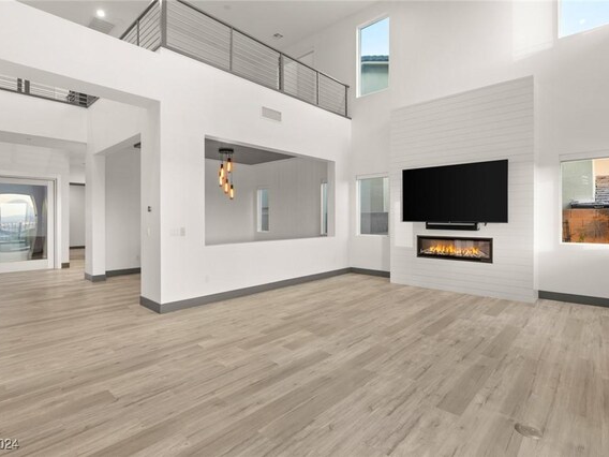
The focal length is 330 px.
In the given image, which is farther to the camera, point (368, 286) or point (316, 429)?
point (368, 286)

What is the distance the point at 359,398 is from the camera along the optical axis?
2403 millimetres

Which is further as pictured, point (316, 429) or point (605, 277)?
point (605, 277)

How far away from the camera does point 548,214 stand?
212 inches

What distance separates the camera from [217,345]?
338 cm

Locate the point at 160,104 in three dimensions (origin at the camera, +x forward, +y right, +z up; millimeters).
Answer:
(4554, -2007, 1723)

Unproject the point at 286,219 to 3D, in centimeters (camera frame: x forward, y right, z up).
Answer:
(963, -52, 27)

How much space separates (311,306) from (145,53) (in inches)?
166

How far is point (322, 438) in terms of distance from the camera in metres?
1.96

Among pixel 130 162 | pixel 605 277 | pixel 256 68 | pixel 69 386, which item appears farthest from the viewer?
pixel 256 68

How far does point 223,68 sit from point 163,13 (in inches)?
42.5

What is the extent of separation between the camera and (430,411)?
225 cm

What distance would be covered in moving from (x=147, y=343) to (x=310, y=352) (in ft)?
5.68

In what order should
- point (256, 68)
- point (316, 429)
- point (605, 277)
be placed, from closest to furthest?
1. point (316, 429)
2. point (605, 277)
3. point (256, 68)

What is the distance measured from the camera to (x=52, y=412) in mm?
2200

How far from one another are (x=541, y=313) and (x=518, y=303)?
0.60 meters

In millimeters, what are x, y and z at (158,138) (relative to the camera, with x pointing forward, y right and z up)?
(4588, -2052, 1256)

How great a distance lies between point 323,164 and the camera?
339 inches

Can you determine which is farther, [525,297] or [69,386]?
[525,297]

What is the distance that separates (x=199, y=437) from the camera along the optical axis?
1953 mm

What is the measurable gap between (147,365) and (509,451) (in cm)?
278

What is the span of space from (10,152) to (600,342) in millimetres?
11463

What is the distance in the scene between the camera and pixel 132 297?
5.52 meters
